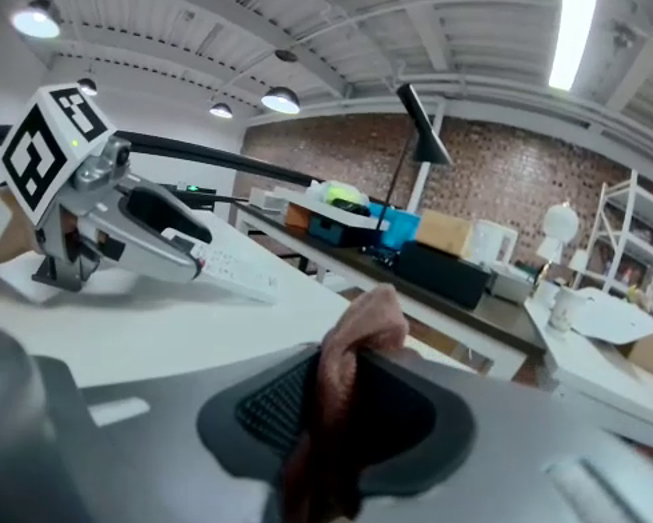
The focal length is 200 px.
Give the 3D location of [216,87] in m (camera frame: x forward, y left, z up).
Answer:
(3.795, 2.907, 4.414)

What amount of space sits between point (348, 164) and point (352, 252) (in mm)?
2978

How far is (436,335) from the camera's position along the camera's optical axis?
1572 millimetres

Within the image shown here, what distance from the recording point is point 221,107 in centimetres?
356.5

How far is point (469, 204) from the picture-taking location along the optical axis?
1960 mm

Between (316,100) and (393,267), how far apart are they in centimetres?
443.0

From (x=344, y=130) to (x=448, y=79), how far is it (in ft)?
6.165

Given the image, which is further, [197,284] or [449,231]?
[449,231]

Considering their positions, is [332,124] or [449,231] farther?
[332,124]

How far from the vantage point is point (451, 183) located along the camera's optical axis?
207.6 cm

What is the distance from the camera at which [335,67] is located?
2.410 m

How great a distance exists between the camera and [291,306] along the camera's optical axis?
22.2 centimetres

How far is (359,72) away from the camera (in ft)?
7.849

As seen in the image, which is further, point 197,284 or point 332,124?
point 332,124

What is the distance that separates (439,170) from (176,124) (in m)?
6.068

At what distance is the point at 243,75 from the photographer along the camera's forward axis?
8.673 ft

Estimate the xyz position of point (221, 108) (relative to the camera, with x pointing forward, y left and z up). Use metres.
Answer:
(3.575, 2.412, 3.397)
